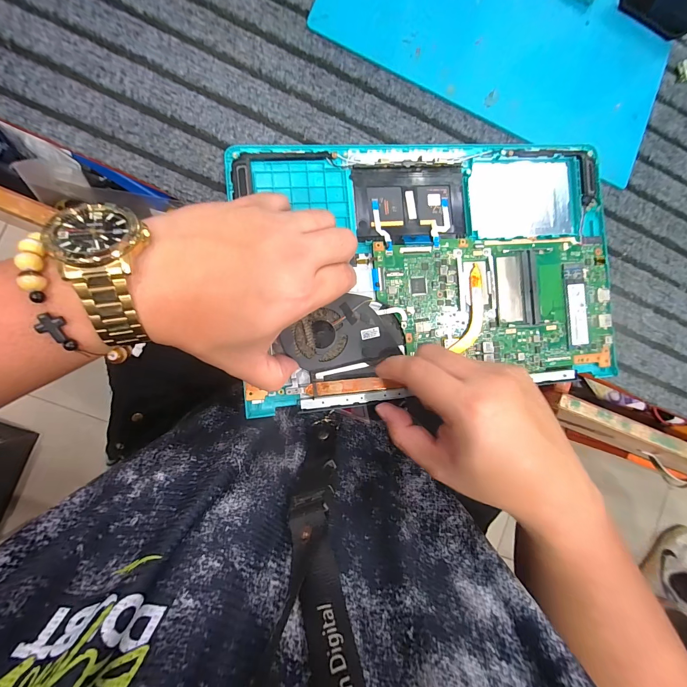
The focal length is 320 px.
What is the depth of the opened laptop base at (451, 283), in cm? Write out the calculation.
Opposite edges: (228, 197), (601, 197)
Physical size ≈ 34.0 cm
Size in pixels = 601 − 228 = 373 px
Distance from the camera = focal length × physical size / size in pixels = 320 × 34.0 / 373 = 29.2 cm
